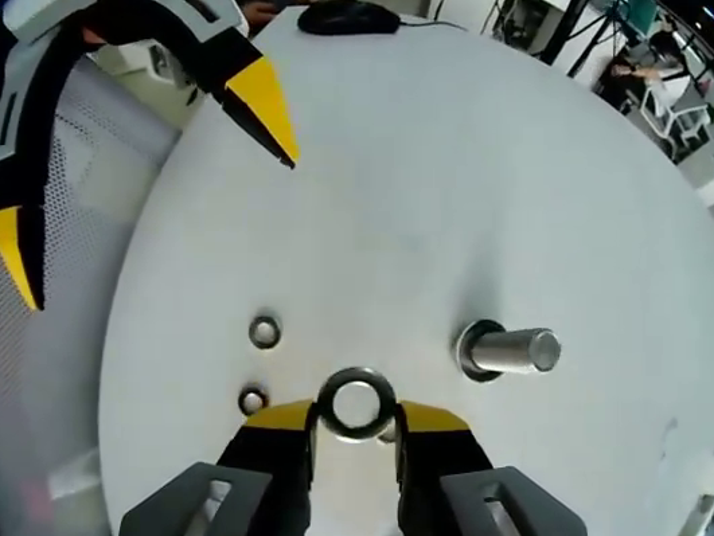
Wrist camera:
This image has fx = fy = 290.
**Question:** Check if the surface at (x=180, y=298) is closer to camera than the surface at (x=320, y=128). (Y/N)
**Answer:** Y

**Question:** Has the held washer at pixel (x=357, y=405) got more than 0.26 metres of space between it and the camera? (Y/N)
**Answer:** N

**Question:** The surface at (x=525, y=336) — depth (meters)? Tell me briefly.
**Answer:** Estimated at 0.098 metres.

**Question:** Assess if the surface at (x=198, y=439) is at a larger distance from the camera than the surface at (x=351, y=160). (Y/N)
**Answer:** N

